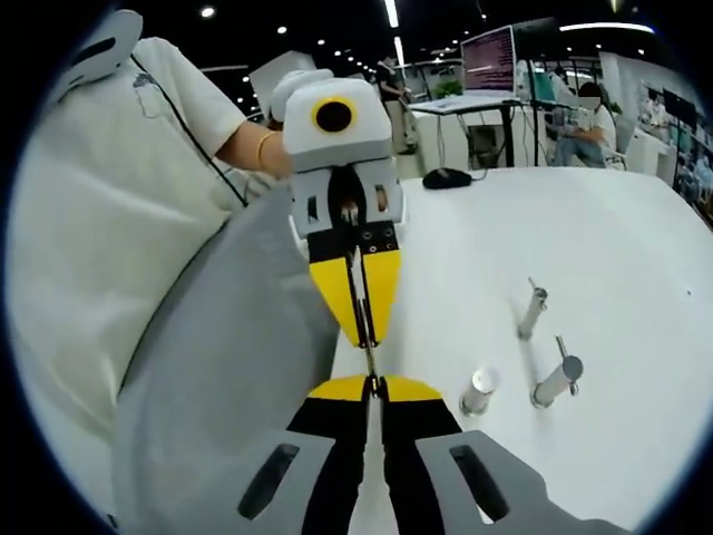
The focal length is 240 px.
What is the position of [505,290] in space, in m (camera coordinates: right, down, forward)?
(0.159, 0.021, 0.242)

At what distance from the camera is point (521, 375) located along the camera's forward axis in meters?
0.167

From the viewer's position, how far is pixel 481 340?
0.209 metres

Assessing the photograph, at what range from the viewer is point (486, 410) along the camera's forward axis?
15.7 cm

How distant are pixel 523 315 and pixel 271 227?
313mm

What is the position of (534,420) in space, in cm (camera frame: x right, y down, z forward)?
(14.0, 12.5, 13.2)

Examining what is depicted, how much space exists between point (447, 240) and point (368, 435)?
0.912ft

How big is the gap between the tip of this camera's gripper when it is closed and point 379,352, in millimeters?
108

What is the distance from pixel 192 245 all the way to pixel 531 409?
352 millimetres

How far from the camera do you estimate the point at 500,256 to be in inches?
11.09

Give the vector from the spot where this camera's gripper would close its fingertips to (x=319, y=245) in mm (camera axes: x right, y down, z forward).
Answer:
(-31, -76, 3)

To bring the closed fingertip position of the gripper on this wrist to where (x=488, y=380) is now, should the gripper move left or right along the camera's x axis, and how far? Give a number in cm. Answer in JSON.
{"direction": "right", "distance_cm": 7.1}

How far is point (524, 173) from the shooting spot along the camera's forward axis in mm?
446

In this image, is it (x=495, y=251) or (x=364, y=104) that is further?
(x=495, y=251)

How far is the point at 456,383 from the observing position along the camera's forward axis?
185mm

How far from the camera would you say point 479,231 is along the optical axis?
0.332m

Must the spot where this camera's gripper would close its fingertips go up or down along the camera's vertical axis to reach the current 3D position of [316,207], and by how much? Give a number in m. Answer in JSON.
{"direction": "up", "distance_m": 0.103}

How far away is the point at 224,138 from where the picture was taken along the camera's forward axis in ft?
0.881

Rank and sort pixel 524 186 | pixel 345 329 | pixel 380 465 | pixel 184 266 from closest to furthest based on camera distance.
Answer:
pixel 345 329, pixel 380 465, pixel 184 266, pixel 524 186

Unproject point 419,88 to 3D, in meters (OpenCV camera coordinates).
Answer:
(1.040, -3.730, 3.652)

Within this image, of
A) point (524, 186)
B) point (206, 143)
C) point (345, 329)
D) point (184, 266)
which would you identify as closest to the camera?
point (345, 329)

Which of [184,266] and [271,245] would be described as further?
[271,245]

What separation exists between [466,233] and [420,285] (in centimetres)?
12.5

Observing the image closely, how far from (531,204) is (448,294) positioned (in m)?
0.272

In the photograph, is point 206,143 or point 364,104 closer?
point 364,104

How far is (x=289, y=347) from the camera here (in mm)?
256

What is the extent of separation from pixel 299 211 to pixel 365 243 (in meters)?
0.051
